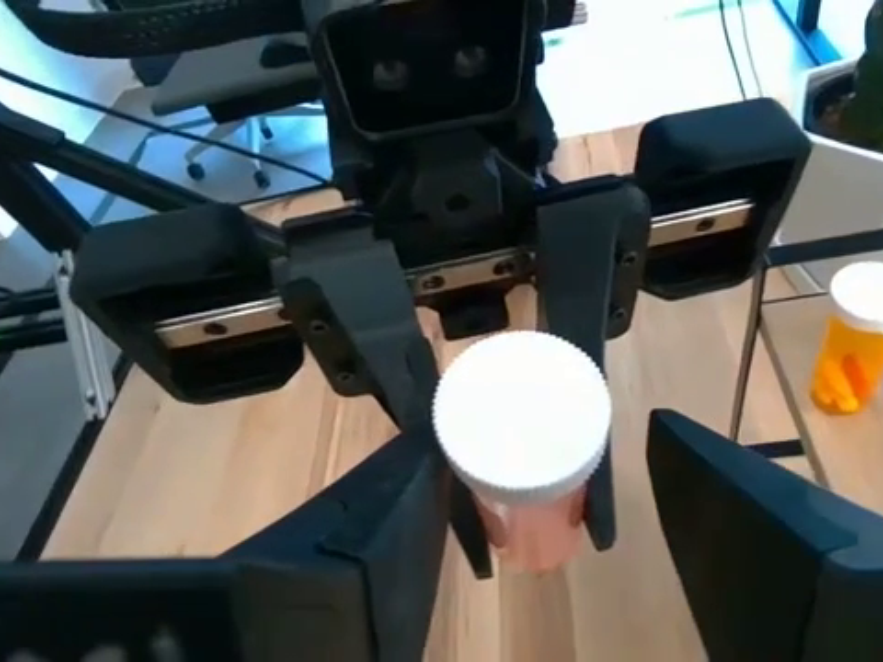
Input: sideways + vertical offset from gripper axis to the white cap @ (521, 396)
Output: 0.8 centimetres to the left, 1.1 centimetres up
